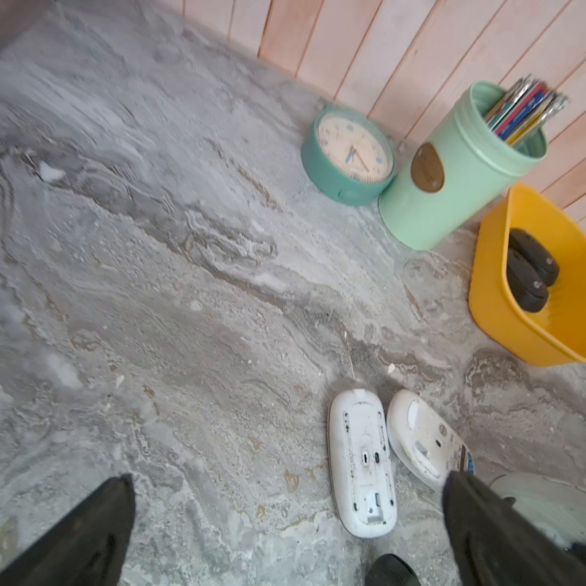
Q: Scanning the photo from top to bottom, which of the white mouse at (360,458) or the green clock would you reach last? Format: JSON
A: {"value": "the white mouse"}
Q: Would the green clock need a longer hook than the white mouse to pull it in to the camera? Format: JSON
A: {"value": "yes"}
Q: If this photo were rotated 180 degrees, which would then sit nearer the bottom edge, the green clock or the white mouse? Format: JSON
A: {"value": "the green clock"}
